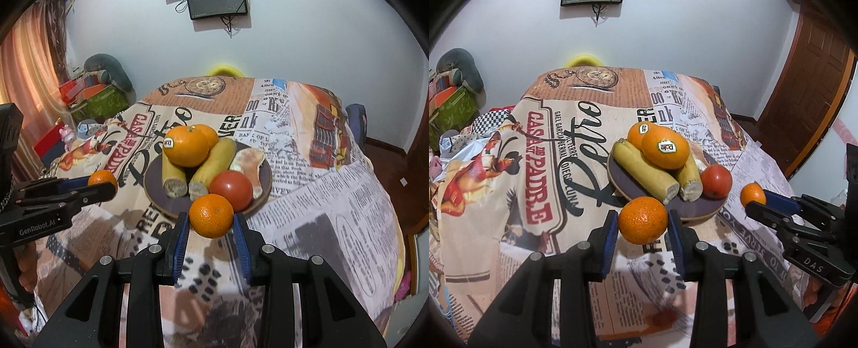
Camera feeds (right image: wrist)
Hey, which is nearer the camera, the spot at (575, 251) or the dark plate located at (700, 213)?
(1) the spot at (575, 251)
(2) the dark plate located at (700, 213)
(1) the spot at (575, 251)
Any idea how far the newspaper-print cloth located at (541, 166) is from the tomato located at (716, 181)?
(1) 13.0 cm
(2) 26.7 cm
(2) 26.7 cm
camera to the tomato located at (716, 181) distance pls
(1) 20.6 cm
(2) 41.8 cm
(3) 10.2 cm
(4) 5.0 cm
(1) 20.6 cm
